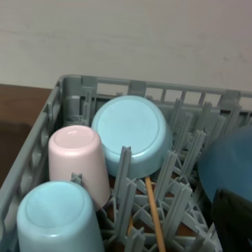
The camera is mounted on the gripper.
Prompt: Measured only along the gripper's pointing direction, how far away from the fingertips is the cups at pixel (78, 164)? Reply in plain English.
Response: The gripper's remaining advance to be level with the cups at pixel (78, 164) is 11.9 cm.

Prompt: Sighting down the gripper, is the cups at pixel (78, 164) within 3.2 cm of that line? Answer yes or no.
Response: no

